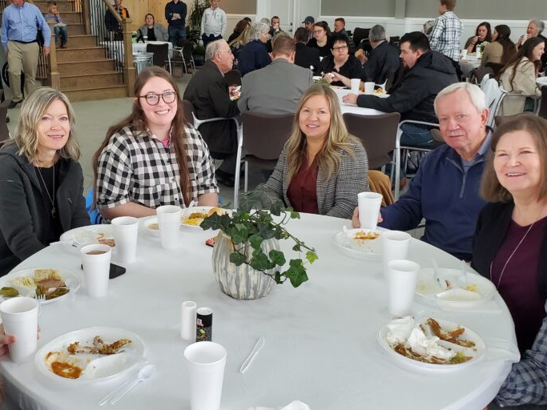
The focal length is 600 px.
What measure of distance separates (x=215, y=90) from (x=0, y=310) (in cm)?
365

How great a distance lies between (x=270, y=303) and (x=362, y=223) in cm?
63

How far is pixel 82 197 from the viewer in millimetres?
2458

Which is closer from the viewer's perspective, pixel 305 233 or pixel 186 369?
pixel 186 369

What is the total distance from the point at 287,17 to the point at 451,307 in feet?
45.6

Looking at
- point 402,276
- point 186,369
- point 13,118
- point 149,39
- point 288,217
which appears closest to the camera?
point 186,369

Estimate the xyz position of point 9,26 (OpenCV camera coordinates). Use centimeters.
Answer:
(-377, -256, 829)

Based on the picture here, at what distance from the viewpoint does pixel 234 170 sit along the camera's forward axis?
5.16 metres

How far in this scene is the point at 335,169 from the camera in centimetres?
271

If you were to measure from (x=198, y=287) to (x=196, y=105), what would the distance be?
331 centimetres

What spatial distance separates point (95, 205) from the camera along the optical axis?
2753 millimetres

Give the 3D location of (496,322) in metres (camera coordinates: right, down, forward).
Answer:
(0.56, 0.30, 1.55)

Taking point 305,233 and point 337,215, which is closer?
point 305,233

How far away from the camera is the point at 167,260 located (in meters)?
1.87

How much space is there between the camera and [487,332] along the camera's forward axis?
1.50 meters

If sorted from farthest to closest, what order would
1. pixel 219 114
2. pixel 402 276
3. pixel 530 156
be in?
pixel 219 114 → pixel 530 156 → pixel 402 276

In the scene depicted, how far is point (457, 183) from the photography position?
2.50 m

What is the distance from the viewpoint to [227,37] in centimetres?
1520

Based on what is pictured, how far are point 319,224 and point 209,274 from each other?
63cm

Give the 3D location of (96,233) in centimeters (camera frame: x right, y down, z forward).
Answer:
(-63, 10, 207)

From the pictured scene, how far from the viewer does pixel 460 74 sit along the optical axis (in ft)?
25.7

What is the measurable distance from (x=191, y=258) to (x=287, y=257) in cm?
31

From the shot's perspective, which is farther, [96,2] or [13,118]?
[96,2]
